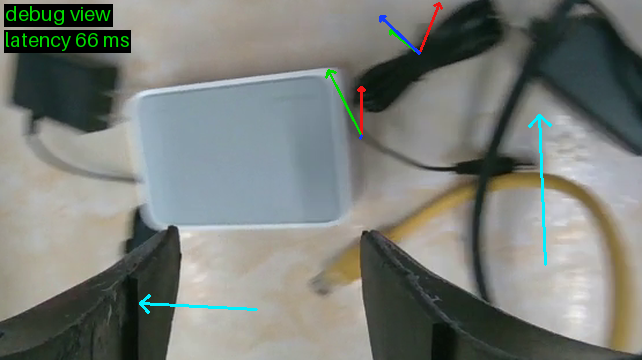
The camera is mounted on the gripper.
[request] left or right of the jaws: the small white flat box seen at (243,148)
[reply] left
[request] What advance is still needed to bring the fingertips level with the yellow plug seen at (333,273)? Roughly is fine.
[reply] 4 cm
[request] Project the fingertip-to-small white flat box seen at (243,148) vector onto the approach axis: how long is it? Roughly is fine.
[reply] 8 cm
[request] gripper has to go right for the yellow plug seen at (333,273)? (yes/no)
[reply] yes
